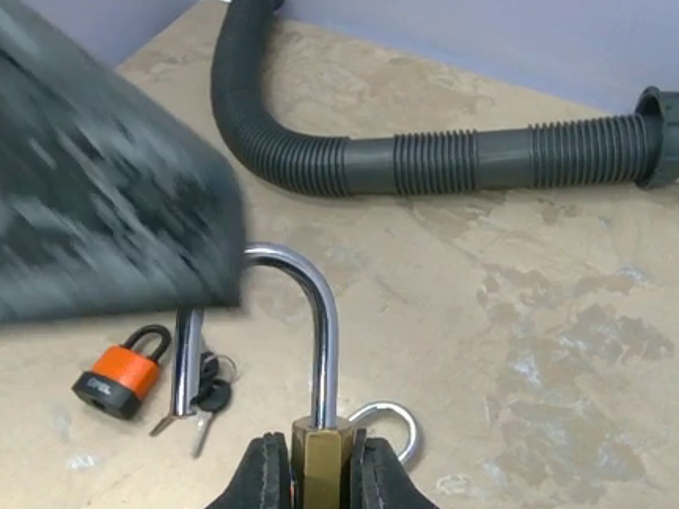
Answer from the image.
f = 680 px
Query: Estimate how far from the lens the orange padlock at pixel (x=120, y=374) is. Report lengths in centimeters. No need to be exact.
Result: It's roughly 45 cm from the lens.
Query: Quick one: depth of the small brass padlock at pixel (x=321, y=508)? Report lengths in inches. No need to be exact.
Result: 4 in or so.
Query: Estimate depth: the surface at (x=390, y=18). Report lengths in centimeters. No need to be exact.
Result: I'd estimate 65 cm.
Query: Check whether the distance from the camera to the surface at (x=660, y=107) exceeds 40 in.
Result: no
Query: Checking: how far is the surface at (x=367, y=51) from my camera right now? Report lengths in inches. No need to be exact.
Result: 26 in.
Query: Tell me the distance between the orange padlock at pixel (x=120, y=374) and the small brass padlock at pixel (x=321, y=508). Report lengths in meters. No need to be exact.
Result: Estimated: 0.37 m.
